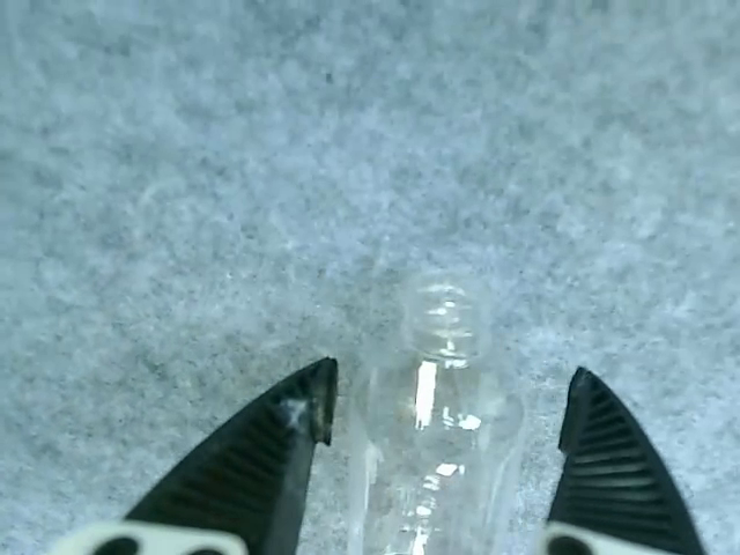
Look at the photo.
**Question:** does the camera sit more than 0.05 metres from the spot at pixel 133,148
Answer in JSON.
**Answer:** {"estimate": true}

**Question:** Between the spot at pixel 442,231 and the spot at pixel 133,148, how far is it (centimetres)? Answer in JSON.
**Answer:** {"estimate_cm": 7.4}

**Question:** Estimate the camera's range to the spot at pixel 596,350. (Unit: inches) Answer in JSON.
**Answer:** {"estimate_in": 5.4}

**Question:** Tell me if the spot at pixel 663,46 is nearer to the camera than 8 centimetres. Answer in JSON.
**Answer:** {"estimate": false}

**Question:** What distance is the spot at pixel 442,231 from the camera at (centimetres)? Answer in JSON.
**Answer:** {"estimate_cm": 12.5}

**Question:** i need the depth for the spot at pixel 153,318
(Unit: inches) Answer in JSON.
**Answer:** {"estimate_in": 5.5}

